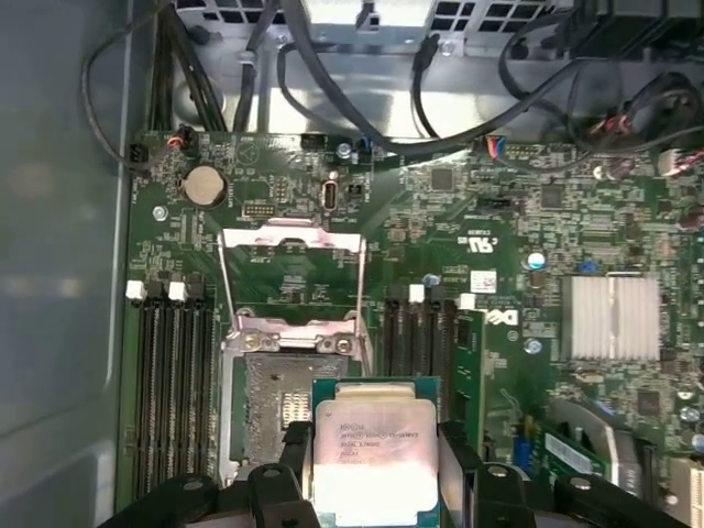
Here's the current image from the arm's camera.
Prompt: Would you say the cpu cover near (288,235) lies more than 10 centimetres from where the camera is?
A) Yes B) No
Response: A

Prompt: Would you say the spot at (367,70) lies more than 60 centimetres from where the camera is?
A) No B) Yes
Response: A

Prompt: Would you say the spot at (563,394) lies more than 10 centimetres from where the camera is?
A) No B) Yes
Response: B

